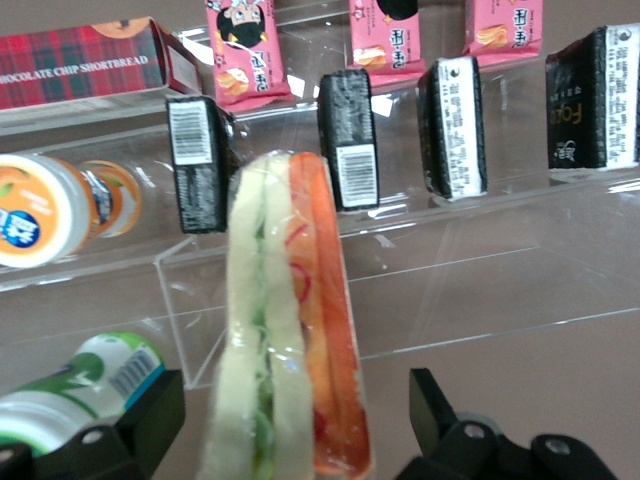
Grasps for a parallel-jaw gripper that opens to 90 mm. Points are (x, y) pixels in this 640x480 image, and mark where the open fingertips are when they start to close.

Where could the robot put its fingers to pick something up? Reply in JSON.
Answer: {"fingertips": [[385, 151], [500, 130]]}

